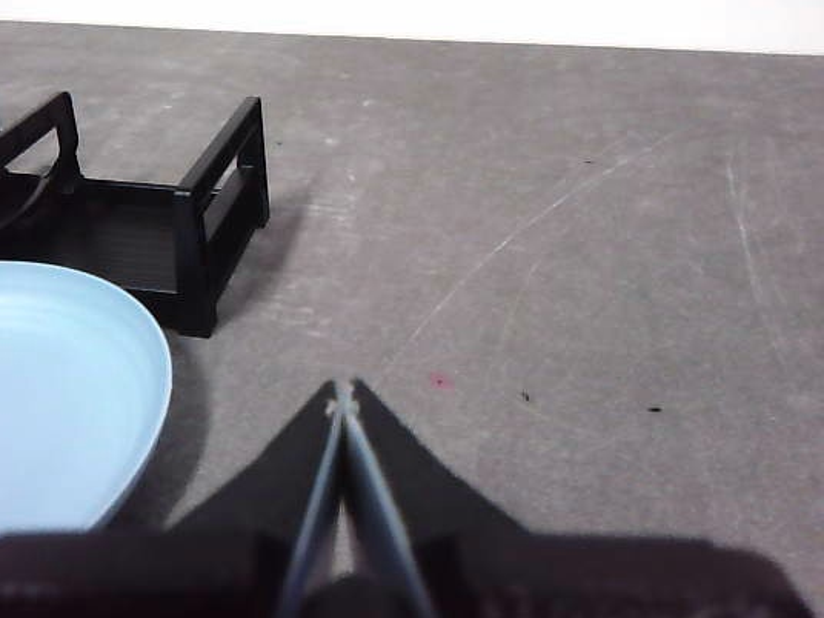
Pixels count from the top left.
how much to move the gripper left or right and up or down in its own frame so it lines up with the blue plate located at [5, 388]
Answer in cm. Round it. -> 15 cm to the left / 9 cm down
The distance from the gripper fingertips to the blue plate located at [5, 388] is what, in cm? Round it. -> roughly 23 cm
